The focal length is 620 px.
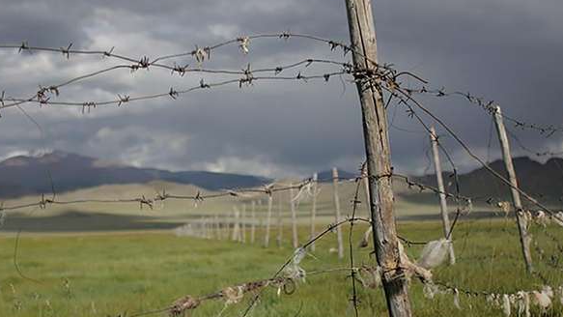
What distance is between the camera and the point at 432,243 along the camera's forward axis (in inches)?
155

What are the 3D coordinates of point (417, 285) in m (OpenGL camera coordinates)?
(2.59, -2.42, -11.68)

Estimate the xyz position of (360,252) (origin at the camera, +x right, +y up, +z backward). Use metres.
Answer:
(3.47, -4.14, -27.03)

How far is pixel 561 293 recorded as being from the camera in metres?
7.14

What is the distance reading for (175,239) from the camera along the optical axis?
6812 cm

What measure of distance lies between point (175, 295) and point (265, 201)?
5305cm

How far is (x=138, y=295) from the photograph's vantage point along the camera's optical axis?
50.2ft

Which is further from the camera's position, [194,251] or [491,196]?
[194,251]

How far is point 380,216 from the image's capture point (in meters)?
4.02

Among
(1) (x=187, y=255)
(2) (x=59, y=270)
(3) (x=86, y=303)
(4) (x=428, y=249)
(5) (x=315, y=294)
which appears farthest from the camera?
(1) (x=187, y=255)

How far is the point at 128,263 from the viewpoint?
3000 centimetres

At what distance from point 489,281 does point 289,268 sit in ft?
26.2

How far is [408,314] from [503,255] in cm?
1415

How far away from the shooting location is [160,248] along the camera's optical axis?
1773 inches

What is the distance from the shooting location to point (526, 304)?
5411 millimetres

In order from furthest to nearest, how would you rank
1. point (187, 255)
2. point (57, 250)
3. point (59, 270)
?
1. point (57, 250)
2. point (187, 255)
3. point (59, 270)

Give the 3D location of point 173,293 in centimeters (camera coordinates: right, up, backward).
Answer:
(-267, -333, -1511)

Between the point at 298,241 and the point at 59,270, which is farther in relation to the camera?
the point at 298,241

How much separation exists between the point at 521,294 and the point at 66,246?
53251mm

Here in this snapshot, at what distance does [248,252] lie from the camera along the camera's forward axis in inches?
1384

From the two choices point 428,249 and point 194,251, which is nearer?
point 428,249

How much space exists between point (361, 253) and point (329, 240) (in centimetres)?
2085

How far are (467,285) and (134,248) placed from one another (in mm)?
39212
